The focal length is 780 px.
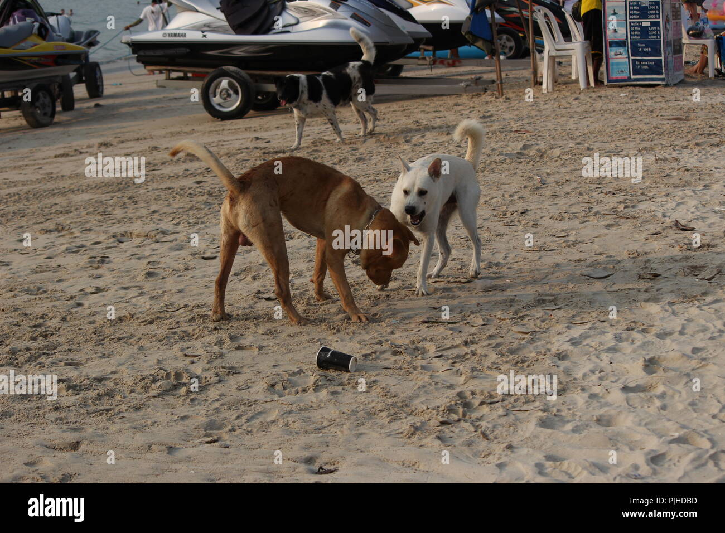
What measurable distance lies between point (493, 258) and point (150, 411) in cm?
327

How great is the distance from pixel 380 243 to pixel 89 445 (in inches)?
88.2

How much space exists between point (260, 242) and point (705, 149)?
19.2ft

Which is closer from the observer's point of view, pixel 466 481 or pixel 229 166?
pixel 466 481

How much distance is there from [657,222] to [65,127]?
11274mm

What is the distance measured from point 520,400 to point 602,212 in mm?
3570

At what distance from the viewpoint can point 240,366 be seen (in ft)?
15.6

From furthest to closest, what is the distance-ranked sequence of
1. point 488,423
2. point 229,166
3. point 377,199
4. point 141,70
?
point 141,70
point 229,166
point 377,199
point 488,423

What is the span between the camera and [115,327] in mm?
5465

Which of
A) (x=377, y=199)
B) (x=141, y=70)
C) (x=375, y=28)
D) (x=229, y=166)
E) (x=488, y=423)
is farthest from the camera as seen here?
(x=141, y=70)

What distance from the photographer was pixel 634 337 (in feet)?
15.5

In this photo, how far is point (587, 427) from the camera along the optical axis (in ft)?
12.3

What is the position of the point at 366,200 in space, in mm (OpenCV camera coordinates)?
(25, -450, 5363)

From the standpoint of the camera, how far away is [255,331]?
532 centimetres

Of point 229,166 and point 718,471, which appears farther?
point 229,166

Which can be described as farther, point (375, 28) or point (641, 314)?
point (375, 28)

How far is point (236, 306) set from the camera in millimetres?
5812

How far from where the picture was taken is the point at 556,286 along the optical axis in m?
5.73

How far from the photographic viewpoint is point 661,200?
23.7ft

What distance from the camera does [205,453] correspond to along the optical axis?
12.1ft

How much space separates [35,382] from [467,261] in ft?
11.4

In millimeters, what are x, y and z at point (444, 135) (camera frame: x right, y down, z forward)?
(1100, -1760, 10523)

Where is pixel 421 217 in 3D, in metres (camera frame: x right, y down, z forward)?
(0.42, -0.34, 5.47)
